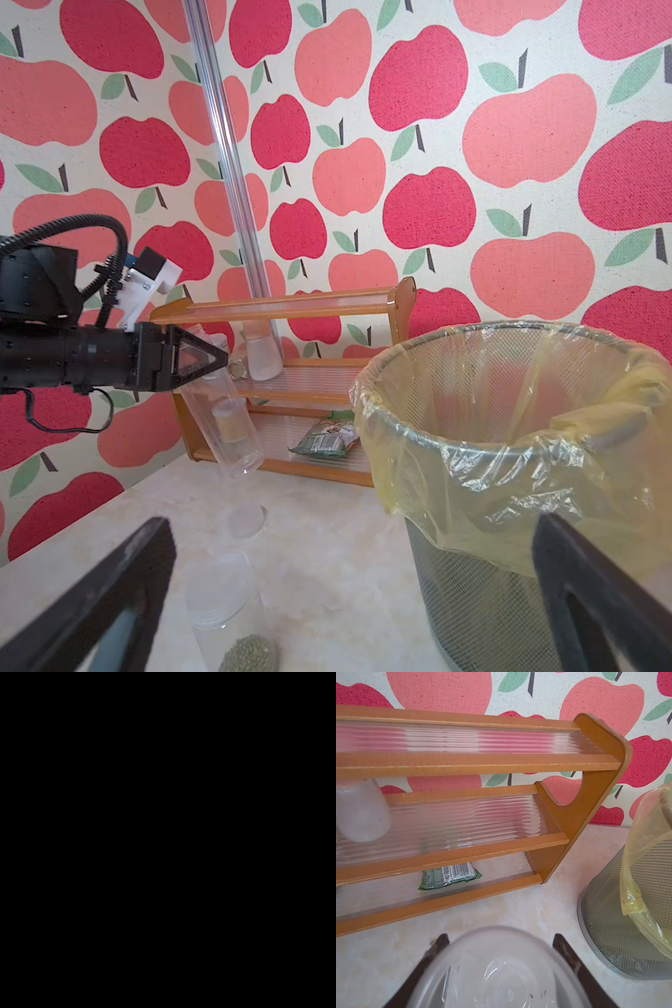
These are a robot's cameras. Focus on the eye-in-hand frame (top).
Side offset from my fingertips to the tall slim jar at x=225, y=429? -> Close to 14.6 cm left.
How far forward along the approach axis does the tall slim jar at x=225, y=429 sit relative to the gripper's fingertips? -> Close to 28.1 cm.
